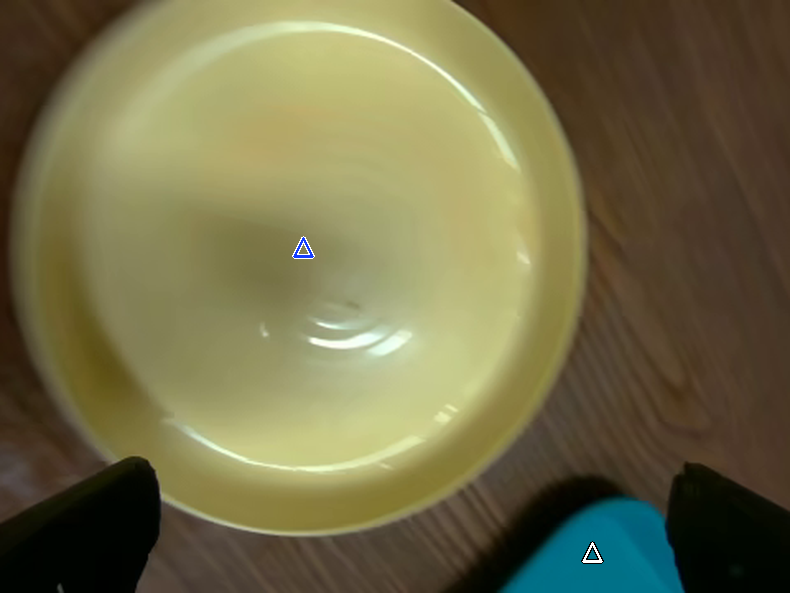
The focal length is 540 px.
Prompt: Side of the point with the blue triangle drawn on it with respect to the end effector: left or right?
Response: Left.

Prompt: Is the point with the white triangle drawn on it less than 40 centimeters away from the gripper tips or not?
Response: Yes.

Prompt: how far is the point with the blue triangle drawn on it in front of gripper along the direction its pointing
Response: Around 11.4 centimeters.

